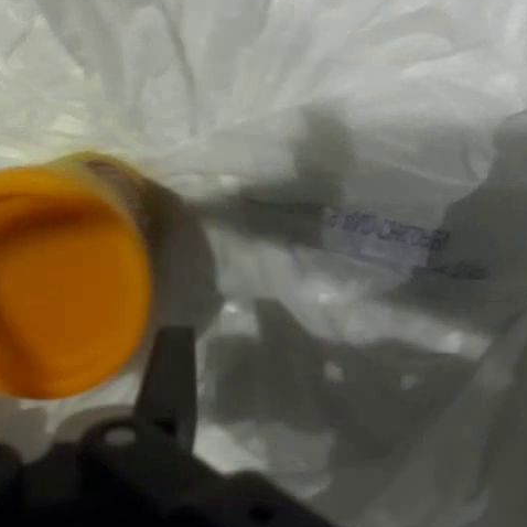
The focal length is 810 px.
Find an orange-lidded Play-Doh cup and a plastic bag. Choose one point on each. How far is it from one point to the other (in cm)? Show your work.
Orange-lidded Play-Doh cup: pixel (49, 302), depth ≈ 17.3 cm
Plastic bag: pixel (259, 9), depth ≈ 20.1 cm
Offset in the image plane ≈ 8.4 cm
Depth offset = 20.1 - 17.3 = 2.8 cm
Distance = sqrt(offset in the image plane^2 + depth offset^2) = sqrt(8.4^2 + 2.8^2) = 8.9 cm
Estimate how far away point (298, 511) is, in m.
0.09
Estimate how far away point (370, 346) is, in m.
0.22
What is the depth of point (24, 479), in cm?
11.1
